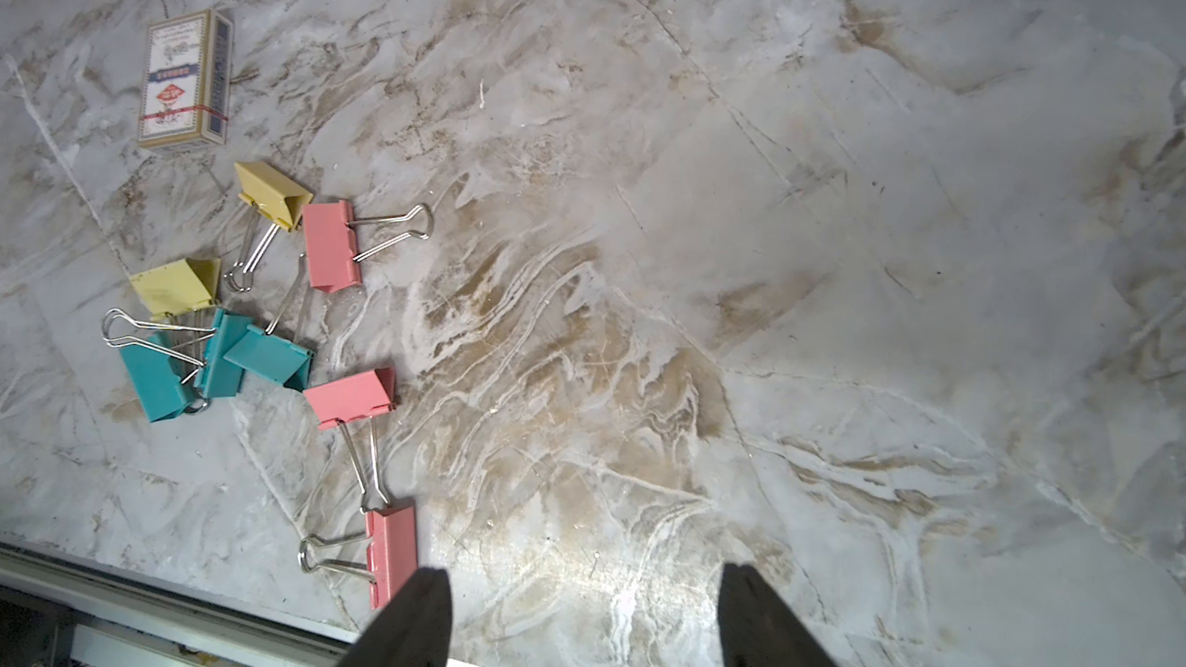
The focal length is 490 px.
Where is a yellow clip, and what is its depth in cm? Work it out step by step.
Position in the image: (281, 199)
Edge pixels: (236, 171), (301, 213)
Apparent size = √((301 - 236)² + (213 - 171)²) = 77 px
Actual size ≈ 5.3 cm
Depth = focal length · actual size / apparent size = 490 · 5.3 / 77 = 33.7 cm
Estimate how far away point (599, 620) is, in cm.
25.4
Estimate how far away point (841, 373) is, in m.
0.24
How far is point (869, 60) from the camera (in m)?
0.25
